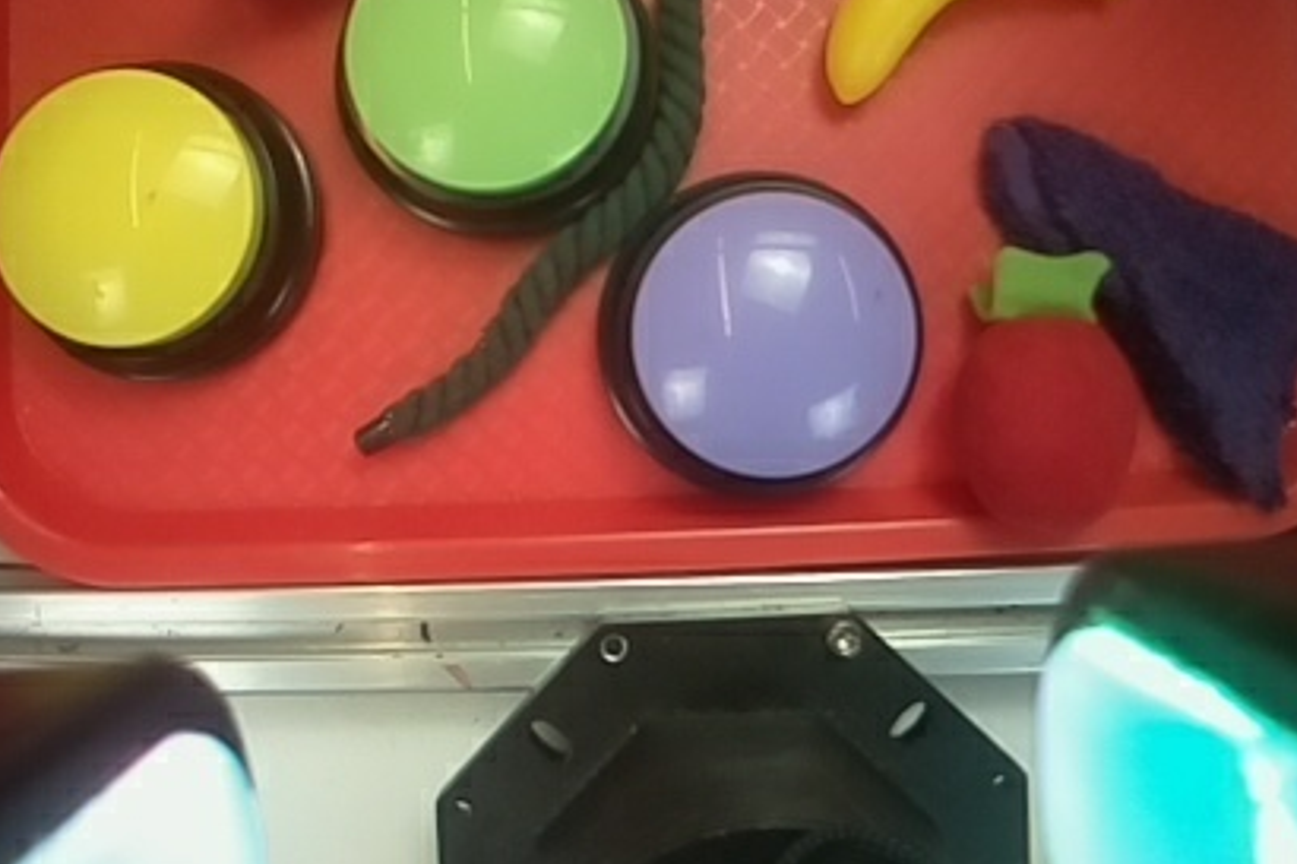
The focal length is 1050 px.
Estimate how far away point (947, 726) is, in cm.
26.1
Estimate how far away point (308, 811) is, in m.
0.28
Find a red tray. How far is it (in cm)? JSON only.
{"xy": [1238, 61], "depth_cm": 29.1}
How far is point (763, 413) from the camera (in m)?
0.25
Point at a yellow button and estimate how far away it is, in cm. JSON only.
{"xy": [124, 191], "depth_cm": 25.5}
